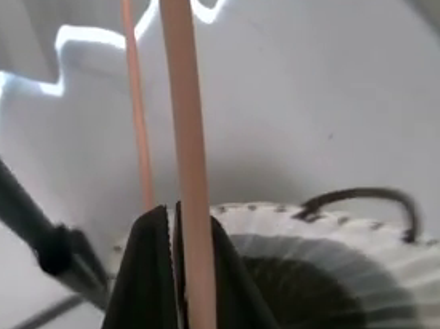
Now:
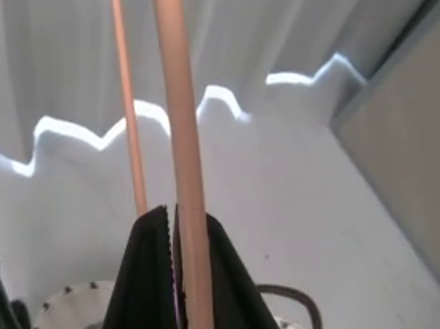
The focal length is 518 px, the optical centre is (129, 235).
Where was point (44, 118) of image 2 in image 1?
[62, 28]
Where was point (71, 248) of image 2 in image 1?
[120, 165]
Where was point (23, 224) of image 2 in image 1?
[65, 149]
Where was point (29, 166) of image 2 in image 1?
[58, 85]
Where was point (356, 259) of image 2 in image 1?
[428, 120]
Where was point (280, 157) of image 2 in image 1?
[331, 18]
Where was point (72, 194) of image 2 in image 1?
[110, 106]
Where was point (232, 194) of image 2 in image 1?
[282, 72]
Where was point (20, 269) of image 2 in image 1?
[72, 196]
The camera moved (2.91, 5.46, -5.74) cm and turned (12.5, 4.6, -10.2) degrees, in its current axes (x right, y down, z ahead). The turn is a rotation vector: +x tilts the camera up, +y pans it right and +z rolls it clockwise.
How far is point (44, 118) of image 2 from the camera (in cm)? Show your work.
Match in image 1: (62, 28)
Lens distortion: small
Without the rotation = (62, 28) rotated by (-12.5, -4.6, 10.2) degrees = (51, 137)
Parallax in y = 137 − 118 = 19 px
Pixels from centre = 137 − 235 = -98 px
Depth = (focal length × move down − pixels from centre × move ahead) / parallax = (518 × 5.46 − (-98) × (-5.74)) / 19 = (2828.28 − 562.52) / 19 = 2265.76 / 19 = 119.3 cm
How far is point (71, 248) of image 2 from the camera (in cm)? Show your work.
Match in image 1: (120, 165)
Lens distortion: small
Without the rotation = (120, 165) rotated by (-12.5, -4.6, 10.2) degrees = (81, 274)
Parallax in y = 274 − 248 = 26 px
Pixels from centre = 274 − 235 = 39 px
Depth = (focal length × move down − pixels from centre × move ahead) / parallax = (518 × 5.46 − 39 × (-5.74)) / 26 = (2828.28 − (-223.86)) / 26 = 3052.14 / 26 = 117.4 cm
